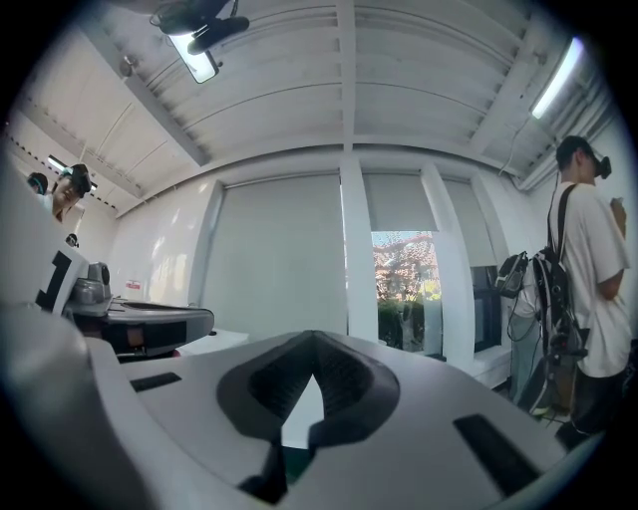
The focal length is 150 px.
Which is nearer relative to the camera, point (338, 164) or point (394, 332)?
point (394, 332)

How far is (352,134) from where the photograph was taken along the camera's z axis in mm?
1212

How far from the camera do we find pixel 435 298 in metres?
1.25

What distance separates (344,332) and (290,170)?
1757 millimetres

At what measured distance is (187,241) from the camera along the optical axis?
1351mm

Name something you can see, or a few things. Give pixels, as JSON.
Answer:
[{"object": "backpack", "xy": [556, 301]}]

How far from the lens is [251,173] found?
157.1 cm

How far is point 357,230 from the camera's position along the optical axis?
124.9 cm

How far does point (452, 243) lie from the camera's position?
1141 millimetres

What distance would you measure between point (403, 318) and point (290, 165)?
6.427ft

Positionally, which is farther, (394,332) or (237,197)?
(237,197)

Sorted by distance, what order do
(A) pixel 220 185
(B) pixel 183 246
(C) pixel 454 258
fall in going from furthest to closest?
(A) pixel 220 185
(B) pixel 183 246
(C) pixel 454 258

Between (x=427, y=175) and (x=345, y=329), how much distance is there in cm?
185.6

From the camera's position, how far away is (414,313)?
1.25 meters

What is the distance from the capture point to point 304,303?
128.0 cm

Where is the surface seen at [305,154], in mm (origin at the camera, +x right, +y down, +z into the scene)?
(-136, -1101, 1461)

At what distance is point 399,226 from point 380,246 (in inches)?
11.23

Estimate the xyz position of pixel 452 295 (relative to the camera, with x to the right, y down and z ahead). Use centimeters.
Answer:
(126.3, 37.5, 111.8)
